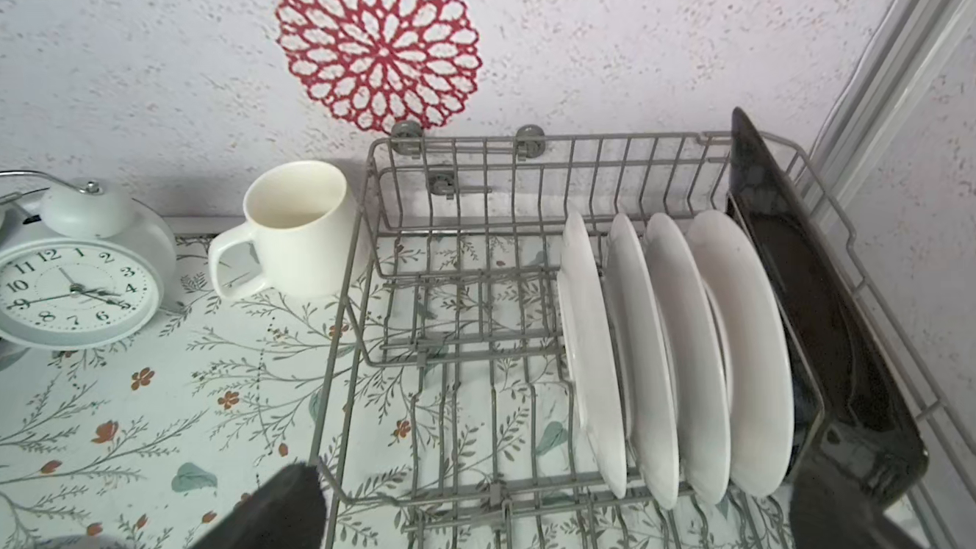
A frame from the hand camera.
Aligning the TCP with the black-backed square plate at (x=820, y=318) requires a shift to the right.
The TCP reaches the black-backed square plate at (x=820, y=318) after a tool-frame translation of 5.2 inches to the right, 2.8 inches down and 5.7 inches forward.
